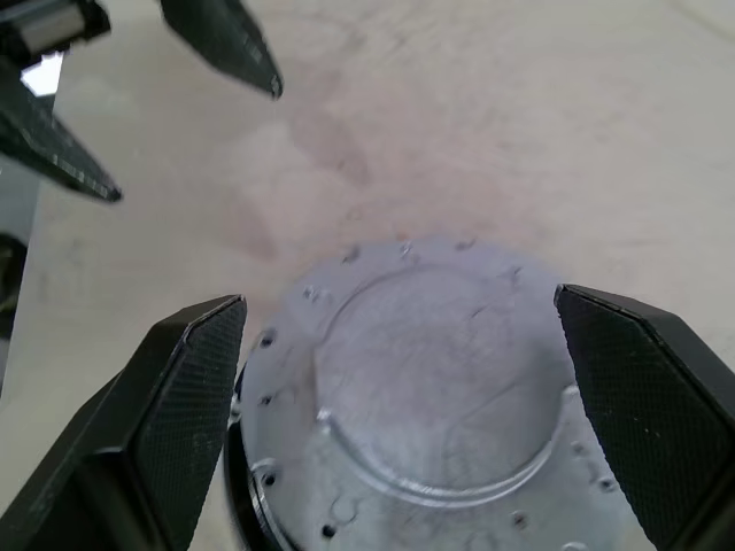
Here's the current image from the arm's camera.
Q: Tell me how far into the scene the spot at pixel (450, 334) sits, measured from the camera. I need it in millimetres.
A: 106 millimetres
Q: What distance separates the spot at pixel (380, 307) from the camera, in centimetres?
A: 11.2 centimetres
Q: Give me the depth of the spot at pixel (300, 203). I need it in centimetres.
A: 17.7 centimetres
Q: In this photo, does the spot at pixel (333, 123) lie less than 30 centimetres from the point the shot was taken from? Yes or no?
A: yes
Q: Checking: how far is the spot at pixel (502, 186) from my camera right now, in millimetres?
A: 177 millimetres
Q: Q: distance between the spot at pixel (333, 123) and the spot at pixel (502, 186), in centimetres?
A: 7.9 centimetres
